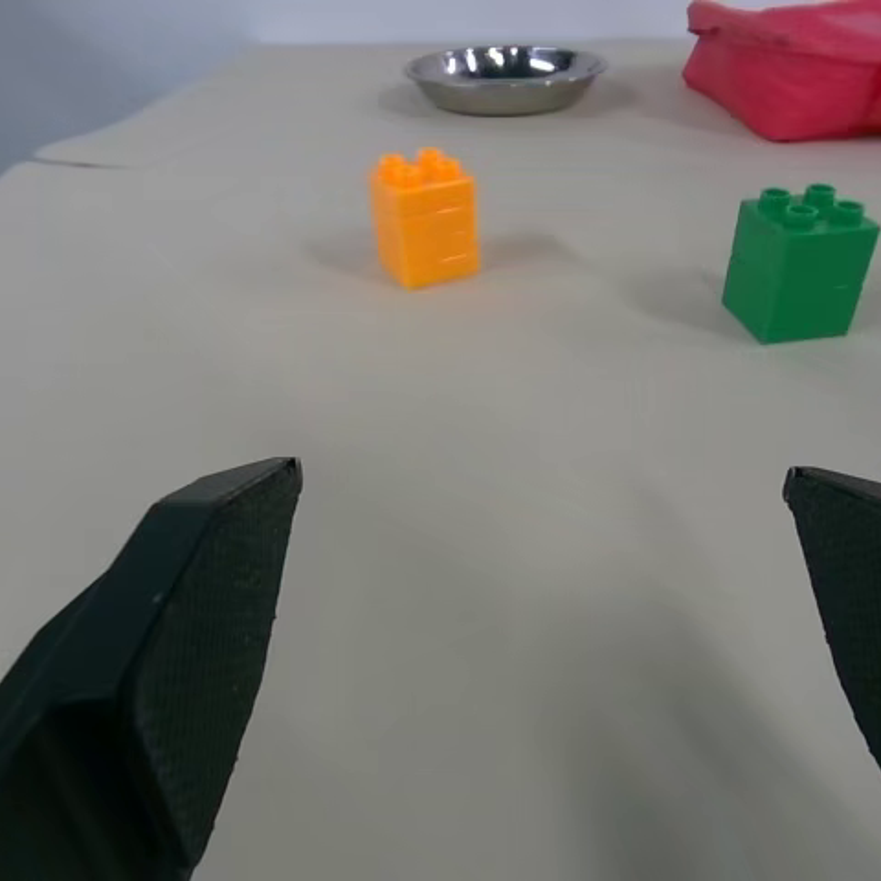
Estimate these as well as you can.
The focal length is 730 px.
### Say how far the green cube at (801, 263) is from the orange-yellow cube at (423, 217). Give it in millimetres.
132

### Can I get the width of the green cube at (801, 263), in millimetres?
44

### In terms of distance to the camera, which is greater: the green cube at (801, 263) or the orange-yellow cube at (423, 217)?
orange-yellow cube

